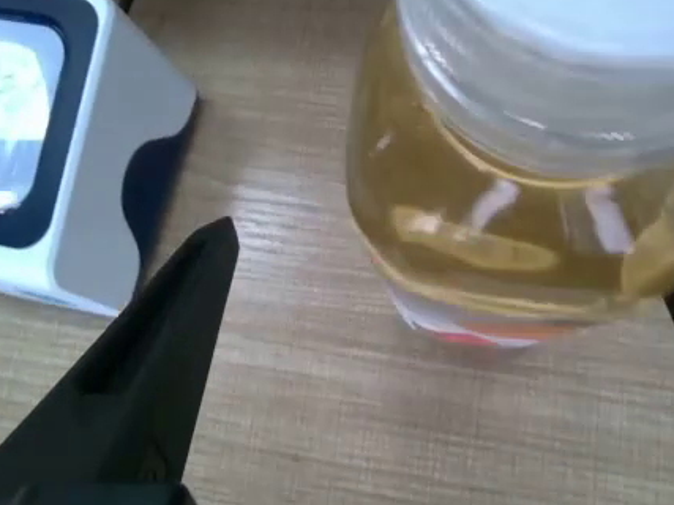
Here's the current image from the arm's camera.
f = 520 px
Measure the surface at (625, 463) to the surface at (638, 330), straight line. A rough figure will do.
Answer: approximately 5 cm
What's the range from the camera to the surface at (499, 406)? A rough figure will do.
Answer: approximately 20 cm
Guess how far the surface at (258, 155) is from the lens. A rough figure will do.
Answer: approximately 25 cm
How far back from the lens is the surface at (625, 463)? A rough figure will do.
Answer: approximately 19 cm
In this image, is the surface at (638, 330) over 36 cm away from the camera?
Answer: no
